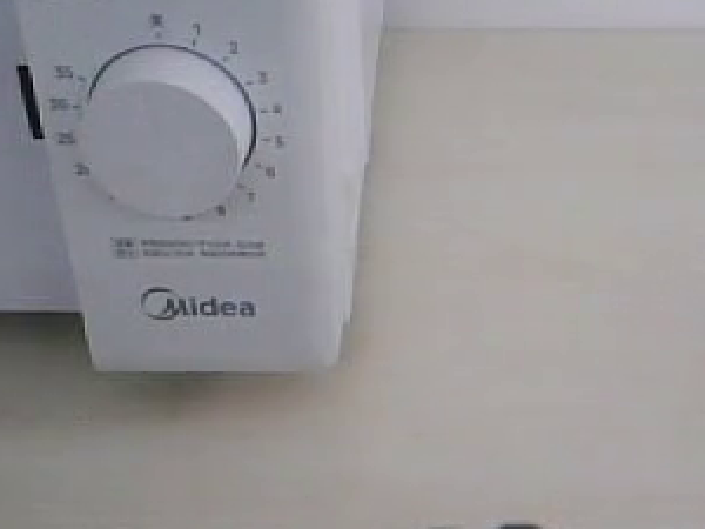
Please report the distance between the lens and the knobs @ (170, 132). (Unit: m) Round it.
0.32 m

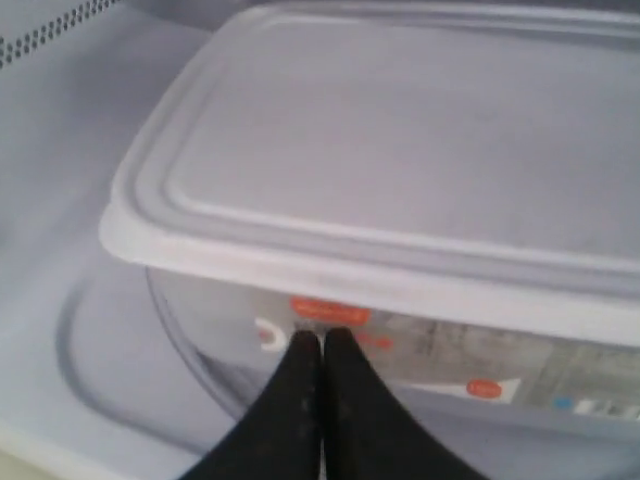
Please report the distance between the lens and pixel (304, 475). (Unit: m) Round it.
0.07 m

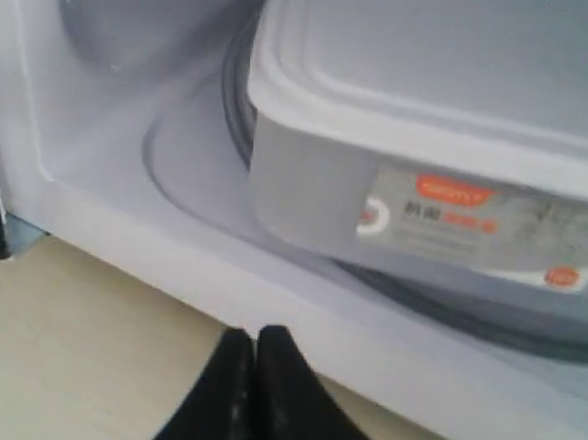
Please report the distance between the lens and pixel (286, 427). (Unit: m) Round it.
0.08 m

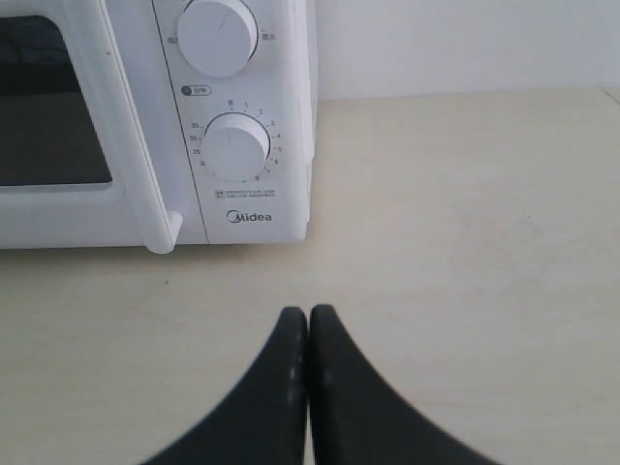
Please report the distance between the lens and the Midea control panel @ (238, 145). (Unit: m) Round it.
0.32 m

